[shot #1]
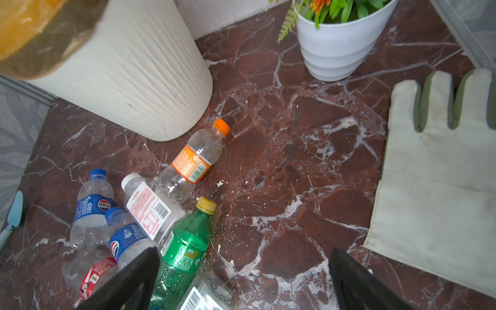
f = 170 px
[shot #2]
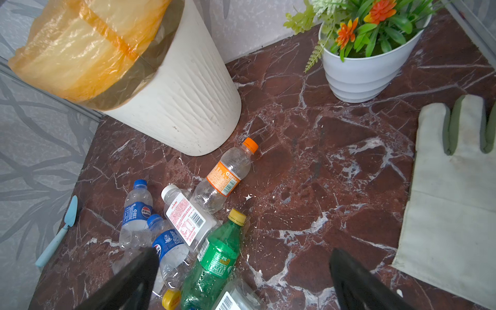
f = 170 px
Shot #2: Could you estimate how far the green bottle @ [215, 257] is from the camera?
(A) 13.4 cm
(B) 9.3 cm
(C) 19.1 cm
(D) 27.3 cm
D
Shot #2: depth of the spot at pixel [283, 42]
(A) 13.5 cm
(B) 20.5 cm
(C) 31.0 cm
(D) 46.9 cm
D
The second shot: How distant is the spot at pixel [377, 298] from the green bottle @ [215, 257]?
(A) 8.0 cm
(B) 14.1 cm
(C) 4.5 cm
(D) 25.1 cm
D
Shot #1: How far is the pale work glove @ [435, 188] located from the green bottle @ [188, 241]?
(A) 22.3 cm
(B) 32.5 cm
B
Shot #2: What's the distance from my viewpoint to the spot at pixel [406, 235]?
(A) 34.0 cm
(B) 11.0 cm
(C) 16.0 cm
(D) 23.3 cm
D
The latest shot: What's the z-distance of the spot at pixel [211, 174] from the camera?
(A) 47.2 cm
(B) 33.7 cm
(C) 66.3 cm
B
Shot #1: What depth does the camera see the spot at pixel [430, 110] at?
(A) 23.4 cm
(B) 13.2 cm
A
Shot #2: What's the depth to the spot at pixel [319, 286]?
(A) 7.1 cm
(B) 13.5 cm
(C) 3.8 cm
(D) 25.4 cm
D
